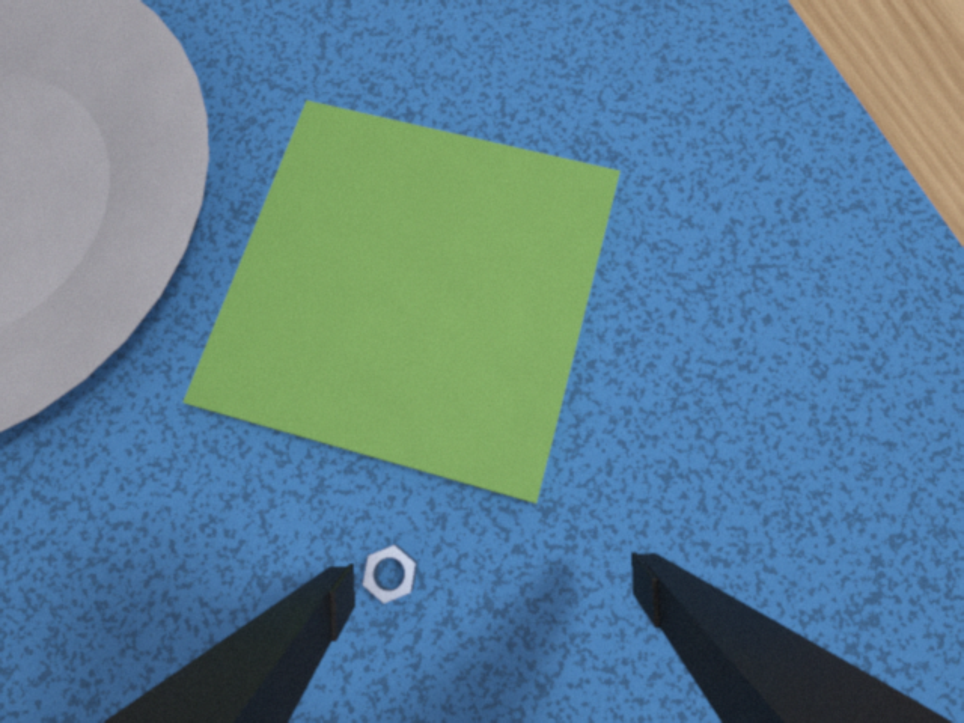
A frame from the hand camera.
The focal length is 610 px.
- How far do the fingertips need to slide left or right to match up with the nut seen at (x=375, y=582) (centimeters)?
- 3.1 centimeters to the left.
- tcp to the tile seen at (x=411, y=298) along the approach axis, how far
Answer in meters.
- 0.048 meters.
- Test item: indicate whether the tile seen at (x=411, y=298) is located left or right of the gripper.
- Left.
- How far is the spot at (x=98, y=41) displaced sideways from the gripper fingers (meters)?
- 0.132 meters to the left.
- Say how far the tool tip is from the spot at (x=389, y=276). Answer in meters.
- 0.096 meters.
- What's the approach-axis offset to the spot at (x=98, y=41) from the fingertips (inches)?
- 2.7 inches.
